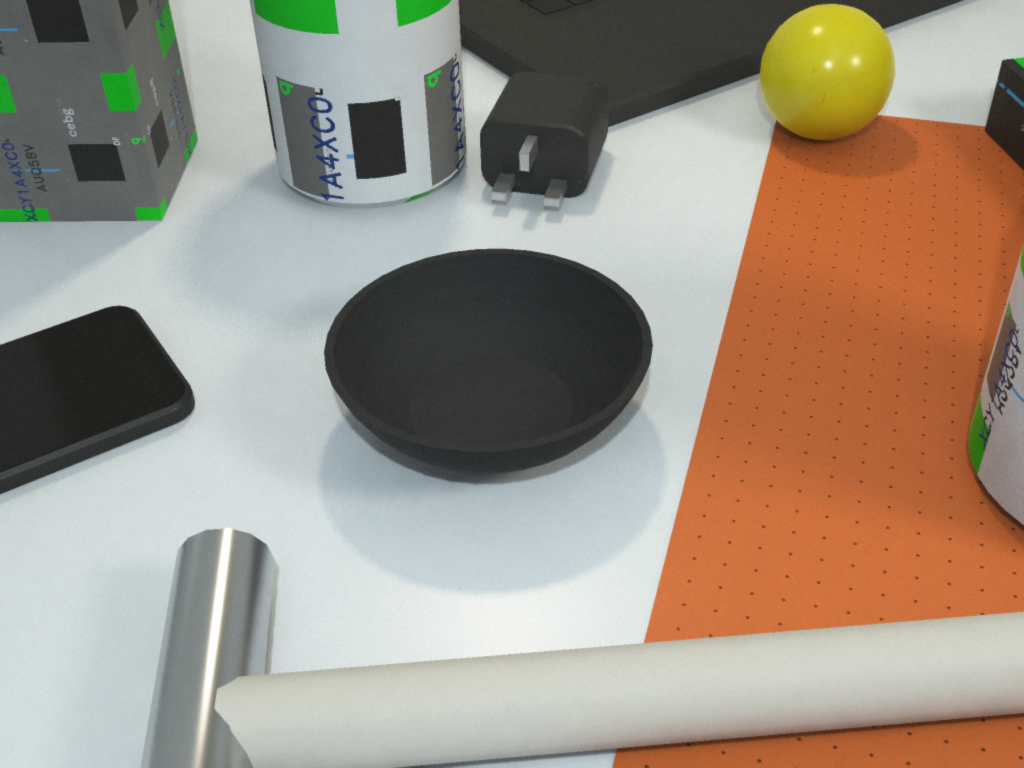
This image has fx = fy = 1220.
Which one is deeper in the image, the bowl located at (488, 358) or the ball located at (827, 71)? the ball
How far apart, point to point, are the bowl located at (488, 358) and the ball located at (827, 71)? ~198 millimetres
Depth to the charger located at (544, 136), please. ~492 millimetres
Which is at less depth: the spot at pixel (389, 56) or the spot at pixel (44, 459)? the spot at pixel (44, 459)
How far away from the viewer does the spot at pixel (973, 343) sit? ~427 millimetres
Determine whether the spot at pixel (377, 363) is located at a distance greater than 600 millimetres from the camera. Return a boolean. false
